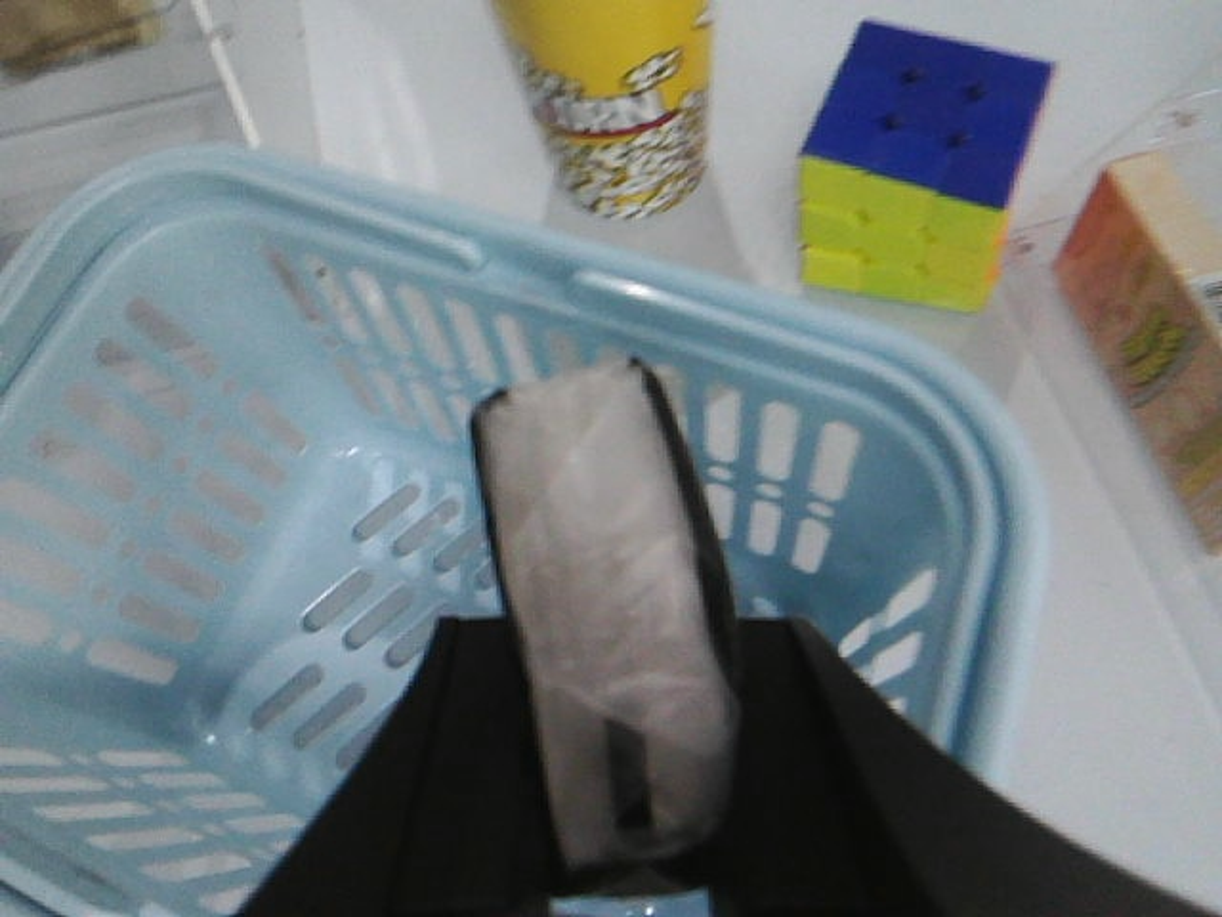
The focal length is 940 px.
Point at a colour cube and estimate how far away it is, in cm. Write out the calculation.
Location: (913, 151)
Edge pixels: (806, 142), (1010, 193)
Size in the image = √((1010 - 806)² + (193 - 142)²) = 210 px
True size ≈ 8.5 cm
Depth = focal length × true size / size in the image = 940 × 8.5 / 210 = 38.0 cm
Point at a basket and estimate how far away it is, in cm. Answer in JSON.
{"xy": [252, 342], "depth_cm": 37.6}
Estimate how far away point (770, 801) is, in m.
0.084
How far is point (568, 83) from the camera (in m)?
0.413
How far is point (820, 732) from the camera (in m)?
0.092
